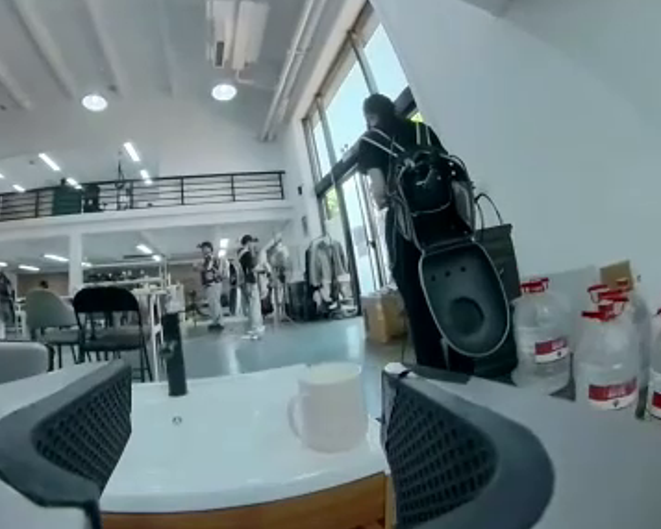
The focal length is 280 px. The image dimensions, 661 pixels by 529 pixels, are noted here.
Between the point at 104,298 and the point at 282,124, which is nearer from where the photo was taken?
the point at 104,298

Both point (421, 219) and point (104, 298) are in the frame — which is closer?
point (421, 219)

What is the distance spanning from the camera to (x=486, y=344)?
3.370 ft

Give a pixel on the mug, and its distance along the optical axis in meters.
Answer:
(330, 404), 0.324 meters

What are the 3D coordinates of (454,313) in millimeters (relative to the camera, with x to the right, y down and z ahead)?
(498, 198, 1137)

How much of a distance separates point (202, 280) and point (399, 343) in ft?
12.263

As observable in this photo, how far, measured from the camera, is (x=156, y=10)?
2.911m

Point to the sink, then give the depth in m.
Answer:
(215, 463), 0.301 m

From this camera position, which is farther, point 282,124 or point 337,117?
point 282,124

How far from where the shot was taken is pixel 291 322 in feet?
16.762

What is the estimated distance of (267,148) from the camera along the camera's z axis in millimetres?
6403

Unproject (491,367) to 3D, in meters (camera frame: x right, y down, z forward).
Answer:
(0.817, 0.514, 1.366)

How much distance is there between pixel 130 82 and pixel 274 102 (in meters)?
3.329

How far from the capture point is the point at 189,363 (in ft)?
8.289

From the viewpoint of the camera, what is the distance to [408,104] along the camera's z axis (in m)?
3.045

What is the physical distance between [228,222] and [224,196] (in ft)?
2.086

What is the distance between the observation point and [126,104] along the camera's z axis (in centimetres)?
458.1

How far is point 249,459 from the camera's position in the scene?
31.4cm

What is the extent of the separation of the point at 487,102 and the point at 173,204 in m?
5.906
